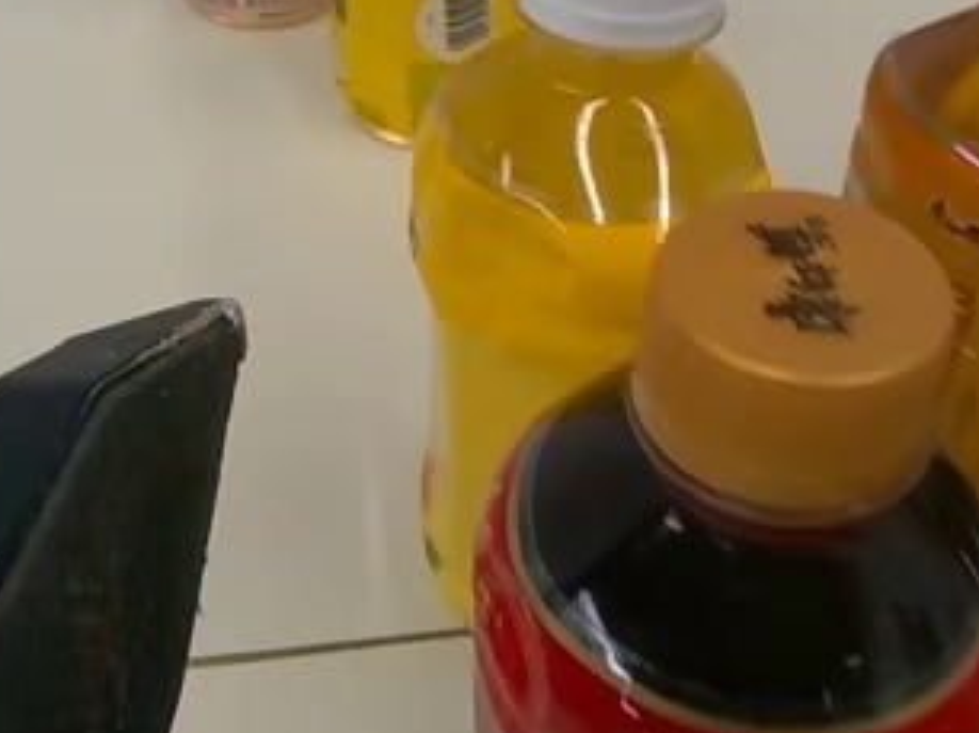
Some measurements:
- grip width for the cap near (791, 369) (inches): 1.1
